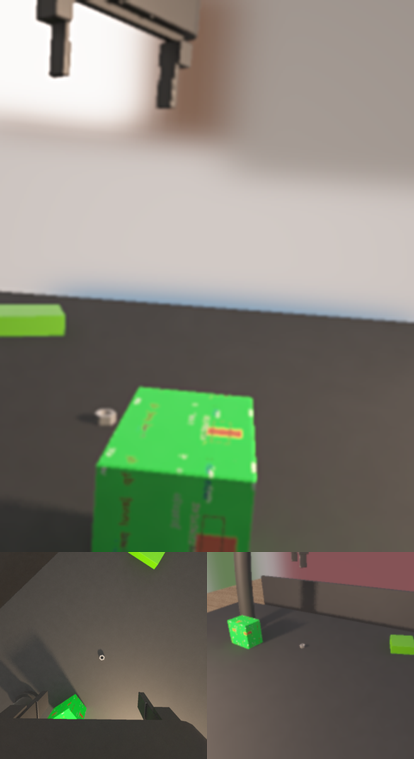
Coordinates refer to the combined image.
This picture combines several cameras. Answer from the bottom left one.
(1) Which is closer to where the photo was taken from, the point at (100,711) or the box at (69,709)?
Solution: the box at (69,709)
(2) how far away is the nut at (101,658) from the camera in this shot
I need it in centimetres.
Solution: about 43 centimetres
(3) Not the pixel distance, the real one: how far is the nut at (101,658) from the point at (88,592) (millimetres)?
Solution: about 210 millimetres
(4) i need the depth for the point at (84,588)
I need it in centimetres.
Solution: about 40 centimetres
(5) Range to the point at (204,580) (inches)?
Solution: about 16 inches
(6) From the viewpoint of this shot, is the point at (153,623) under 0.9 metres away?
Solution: yes
